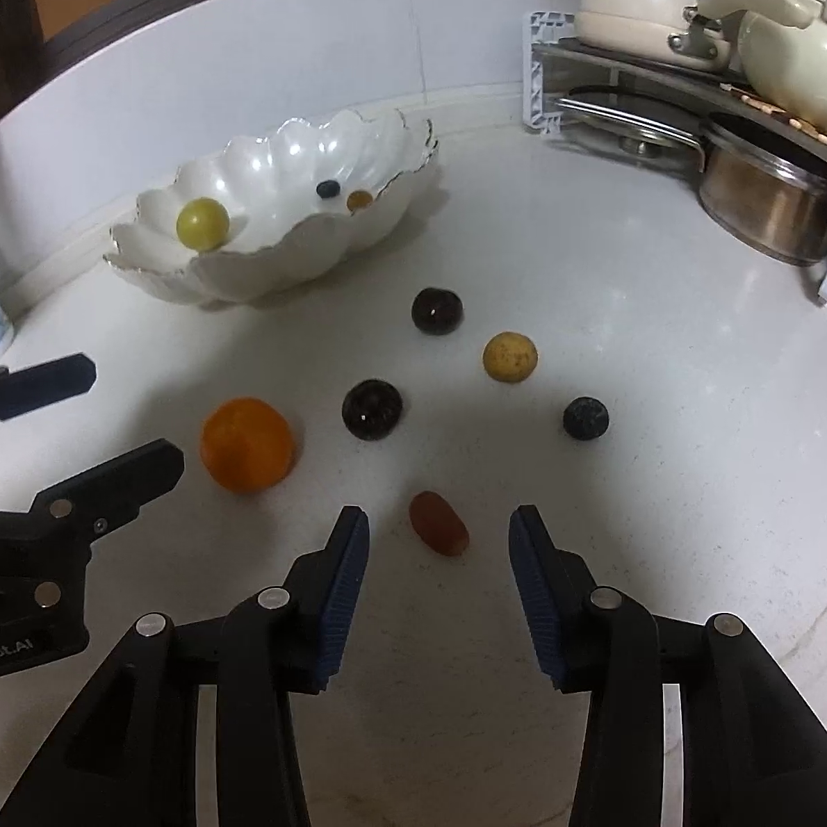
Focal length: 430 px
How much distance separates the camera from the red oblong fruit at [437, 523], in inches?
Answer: 6.5 in.
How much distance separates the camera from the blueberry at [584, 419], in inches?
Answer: 7.4 in.
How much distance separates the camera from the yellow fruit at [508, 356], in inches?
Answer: 8.1 in.
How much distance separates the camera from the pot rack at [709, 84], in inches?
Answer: 9.4 in.
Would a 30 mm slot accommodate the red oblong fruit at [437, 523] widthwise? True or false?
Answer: True.
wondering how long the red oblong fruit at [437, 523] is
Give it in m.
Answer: 0.030 m.
